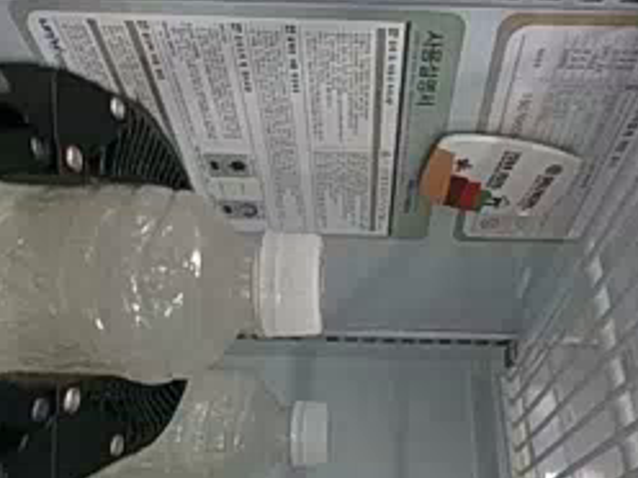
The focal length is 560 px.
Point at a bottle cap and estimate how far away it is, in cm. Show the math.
Position in the image: (309, 425)
Edge pixels: (309, 402), (309, 463)
Span in pixels = 463 - 402 = 61 px
Actual span ≈ 2.8 cm
Distance = focal length · actual span / span in pixels = 560 · 2.8 / 61 = 25.7 cm
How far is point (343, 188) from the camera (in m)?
0.28
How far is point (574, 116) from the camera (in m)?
0.23
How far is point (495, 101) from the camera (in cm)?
22.9
